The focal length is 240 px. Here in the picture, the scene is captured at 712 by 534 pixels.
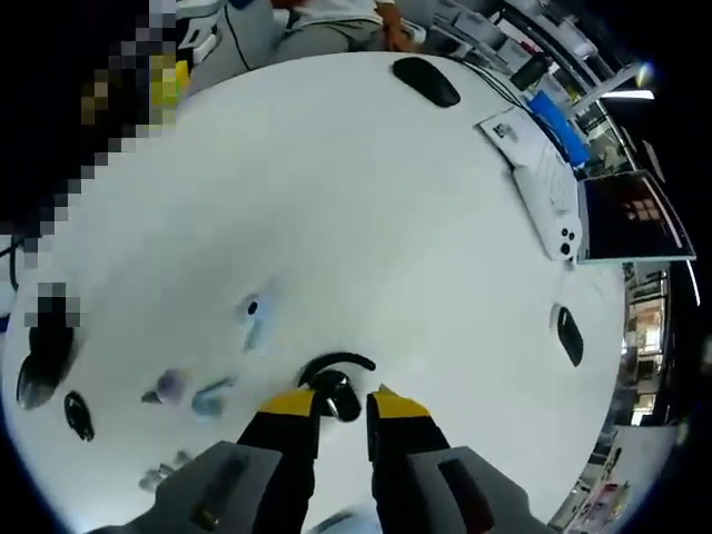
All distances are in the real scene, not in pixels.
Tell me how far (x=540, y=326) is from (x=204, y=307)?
0.306m

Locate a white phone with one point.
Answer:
(545, 200)

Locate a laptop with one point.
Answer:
[635, 218]

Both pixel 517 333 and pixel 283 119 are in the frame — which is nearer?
pixel 283 119

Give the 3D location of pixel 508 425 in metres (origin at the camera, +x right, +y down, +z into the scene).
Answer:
(0.160, 0.143, 0.159)

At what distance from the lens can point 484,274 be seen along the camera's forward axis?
176 millimetres

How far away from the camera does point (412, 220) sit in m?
0.165

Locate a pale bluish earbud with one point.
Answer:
(250, 320)

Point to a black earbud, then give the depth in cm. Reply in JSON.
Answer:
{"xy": [334, 383], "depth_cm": 12.4}

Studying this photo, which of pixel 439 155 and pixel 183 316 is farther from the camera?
pixel 439 155

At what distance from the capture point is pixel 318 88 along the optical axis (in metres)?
0.173

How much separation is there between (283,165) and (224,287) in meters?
0.093

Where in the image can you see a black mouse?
[425, 80]

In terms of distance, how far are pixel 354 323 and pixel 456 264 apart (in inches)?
3.71

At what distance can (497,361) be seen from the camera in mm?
165

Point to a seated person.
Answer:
(334,16)

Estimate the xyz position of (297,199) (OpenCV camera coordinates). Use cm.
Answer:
(-3.3, -5.4, 14.5)

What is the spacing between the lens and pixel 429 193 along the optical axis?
17.6cm

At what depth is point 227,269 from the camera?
126 millimetres

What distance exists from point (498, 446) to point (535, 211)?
0.263m

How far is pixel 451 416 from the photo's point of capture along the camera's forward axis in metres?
0.145

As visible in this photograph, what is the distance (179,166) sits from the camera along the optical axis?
12.6 centimetres

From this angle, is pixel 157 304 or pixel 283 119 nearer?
pixel 157 304
